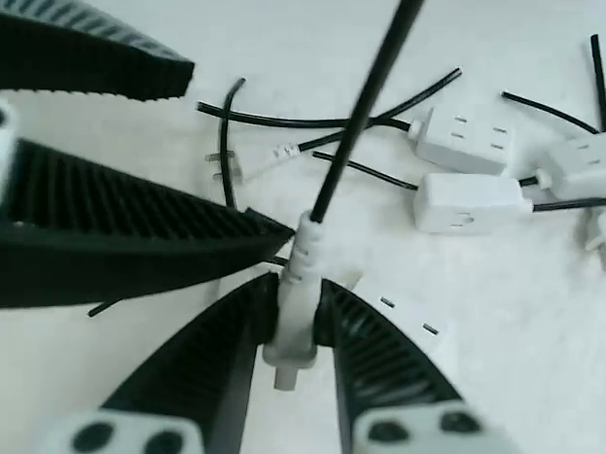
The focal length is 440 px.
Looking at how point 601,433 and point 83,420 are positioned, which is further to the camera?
point 601,433

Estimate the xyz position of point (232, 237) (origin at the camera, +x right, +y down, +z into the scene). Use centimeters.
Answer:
(-1.6, 0.2, 9.9)

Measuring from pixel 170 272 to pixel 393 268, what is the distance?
0.543 feet

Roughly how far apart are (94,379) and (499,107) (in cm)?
28.2

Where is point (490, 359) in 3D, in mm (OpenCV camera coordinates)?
(90, 63, 215)

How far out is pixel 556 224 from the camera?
0.812 feet

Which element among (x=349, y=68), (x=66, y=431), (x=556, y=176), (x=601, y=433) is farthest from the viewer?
(x=349, y=68)

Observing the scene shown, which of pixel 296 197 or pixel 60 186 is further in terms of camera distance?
pixel 296 197

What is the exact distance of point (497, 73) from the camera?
0.993 feet

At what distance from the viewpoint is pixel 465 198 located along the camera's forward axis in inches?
8.77

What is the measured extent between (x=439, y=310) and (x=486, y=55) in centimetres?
19.2

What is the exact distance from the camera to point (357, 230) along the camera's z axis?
0.247 metres

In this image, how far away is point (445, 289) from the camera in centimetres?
23.1

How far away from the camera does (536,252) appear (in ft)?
0.788

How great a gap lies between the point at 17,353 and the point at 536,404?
246 millimetres

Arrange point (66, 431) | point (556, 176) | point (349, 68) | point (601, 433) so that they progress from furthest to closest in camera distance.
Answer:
1. point (349, 68)
2. point (556, 176)
3. point (601, 433)
4. point (66, 431)

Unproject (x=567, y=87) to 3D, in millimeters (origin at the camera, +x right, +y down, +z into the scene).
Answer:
(176, -93, 296)

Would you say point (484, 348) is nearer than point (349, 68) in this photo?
Yes

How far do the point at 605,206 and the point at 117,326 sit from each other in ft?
0.869

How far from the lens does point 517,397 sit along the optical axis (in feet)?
0.680

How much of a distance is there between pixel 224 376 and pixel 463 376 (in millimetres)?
159

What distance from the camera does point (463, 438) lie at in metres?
0.072

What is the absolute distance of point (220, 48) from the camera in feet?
1.044
